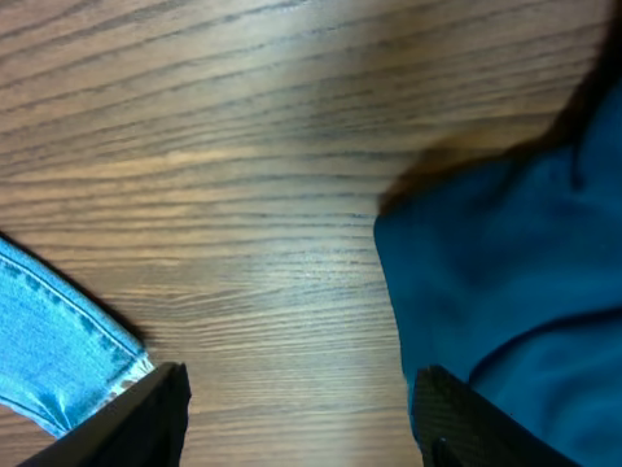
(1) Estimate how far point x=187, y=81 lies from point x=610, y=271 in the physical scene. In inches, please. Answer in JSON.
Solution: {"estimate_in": 6.5}
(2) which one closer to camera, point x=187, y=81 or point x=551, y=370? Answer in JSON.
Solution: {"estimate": "point x=187, y=81"}
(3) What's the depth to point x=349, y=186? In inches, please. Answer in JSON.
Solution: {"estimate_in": 6.7}
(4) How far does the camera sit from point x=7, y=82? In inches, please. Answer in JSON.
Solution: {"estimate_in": 6.3}
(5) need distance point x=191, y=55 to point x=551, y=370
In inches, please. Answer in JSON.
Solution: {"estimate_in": 7.5}
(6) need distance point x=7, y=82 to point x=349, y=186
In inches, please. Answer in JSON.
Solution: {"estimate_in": 5.6}
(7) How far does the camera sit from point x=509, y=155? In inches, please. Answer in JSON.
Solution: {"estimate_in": 6.2}
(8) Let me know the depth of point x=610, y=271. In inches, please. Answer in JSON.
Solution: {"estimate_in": 5.8}
